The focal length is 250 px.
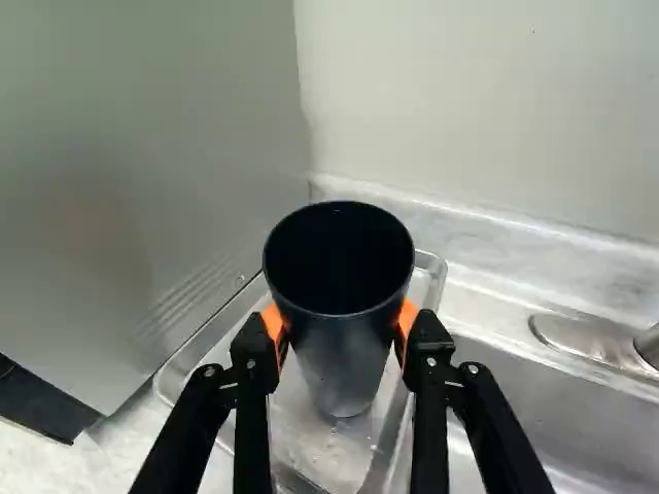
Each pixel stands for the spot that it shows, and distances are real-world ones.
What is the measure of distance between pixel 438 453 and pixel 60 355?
0.241 metres

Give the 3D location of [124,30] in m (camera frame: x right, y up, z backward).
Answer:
(-0.134, 0.141, -0.146)

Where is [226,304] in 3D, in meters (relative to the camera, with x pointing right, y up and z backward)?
(-0.139, -0.059, -0.304)

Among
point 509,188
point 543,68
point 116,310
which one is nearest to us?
point 116,310

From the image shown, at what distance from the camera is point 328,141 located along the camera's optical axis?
0.405 metres

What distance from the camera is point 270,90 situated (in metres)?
0.265

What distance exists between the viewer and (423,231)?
390 millimetres

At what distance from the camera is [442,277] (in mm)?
345

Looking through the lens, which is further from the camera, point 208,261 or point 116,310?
point 208,261

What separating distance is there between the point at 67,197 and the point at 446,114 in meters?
0.376

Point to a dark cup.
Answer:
(344, 355)

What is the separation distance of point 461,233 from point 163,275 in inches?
14.73

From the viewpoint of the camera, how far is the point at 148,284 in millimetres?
208

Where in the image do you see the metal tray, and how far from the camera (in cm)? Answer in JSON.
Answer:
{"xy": [427, 271], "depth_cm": 37.5}

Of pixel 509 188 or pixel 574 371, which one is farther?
pixel 509 188

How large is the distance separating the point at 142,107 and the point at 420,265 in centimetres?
35.8

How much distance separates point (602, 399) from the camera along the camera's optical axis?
267mm

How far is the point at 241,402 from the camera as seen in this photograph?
0.105m

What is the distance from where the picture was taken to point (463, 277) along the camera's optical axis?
38.1cm
